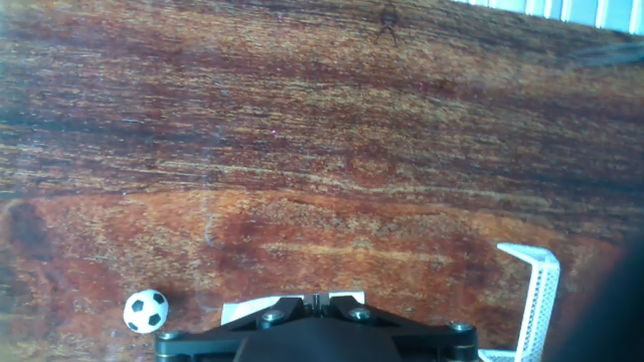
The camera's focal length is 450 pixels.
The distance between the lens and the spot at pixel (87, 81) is 378 millimeters.
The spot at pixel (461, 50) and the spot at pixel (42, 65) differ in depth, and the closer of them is the spot at pixel (42, 65).
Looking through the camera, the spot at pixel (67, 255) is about 388 millimeters away.
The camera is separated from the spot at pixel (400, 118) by 428 millimeters.
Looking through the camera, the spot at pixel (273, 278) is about 422 millimeters away.
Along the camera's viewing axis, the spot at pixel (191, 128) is 397 millimeters out.
